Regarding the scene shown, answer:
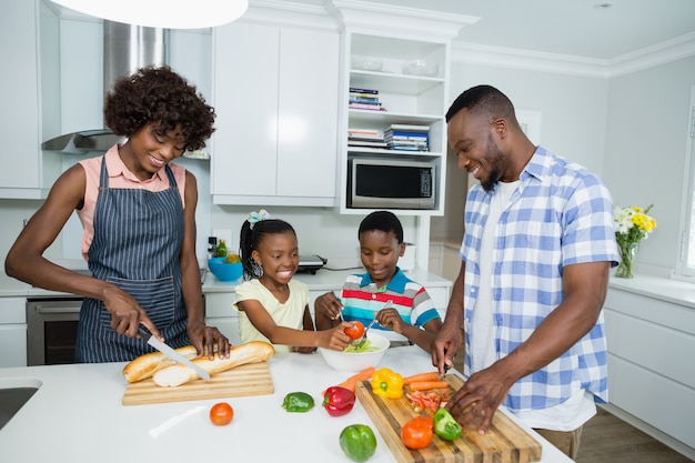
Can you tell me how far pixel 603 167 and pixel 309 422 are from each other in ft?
12.1

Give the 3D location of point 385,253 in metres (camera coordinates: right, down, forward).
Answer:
(0.14, 0.08, 1.75)

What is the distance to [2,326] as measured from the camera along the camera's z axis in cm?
235

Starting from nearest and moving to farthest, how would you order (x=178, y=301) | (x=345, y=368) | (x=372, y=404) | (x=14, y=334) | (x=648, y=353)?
1. (x=372, y=404)
2. (x=345, y=368)
3. (x=178, y=301)
4. (x=14, y=334)
5. (x=648, y=353)

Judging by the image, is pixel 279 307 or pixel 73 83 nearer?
pixel 279 307

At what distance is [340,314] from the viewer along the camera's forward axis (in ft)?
5.09

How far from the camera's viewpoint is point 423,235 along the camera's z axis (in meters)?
3.47

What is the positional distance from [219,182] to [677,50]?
307 centimetres

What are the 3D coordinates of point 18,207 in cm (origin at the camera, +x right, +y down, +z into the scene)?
(-192, -14, 287)

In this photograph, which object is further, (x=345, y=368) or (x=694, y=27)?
(x=694, y=27)

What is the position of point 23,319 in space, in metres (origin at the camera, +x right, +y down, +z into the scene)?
(-1.55, 0.42, 2.36)

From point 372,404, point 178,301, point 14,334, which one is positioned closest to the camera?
point 372,404

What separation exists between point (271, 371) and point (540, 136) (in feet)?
10.4

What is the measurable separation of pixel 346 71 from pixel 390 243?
4.76ft

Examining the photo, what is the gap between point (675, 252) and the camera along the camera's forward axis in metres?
3.29

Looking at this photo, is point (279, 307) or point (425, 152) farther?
point (425, 152)

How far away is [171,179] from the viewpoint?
5.01ft

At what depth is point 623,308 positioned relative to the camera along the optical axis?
3.02 metres

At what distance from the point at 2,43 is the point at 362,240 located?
7.20ft

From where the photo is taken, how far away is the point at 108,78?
273 centimetres

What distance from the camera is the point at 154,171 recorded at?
1391 mm

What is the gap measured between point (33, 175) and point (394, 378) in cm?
239

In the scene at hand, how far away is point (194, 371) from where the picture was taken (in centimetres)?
118
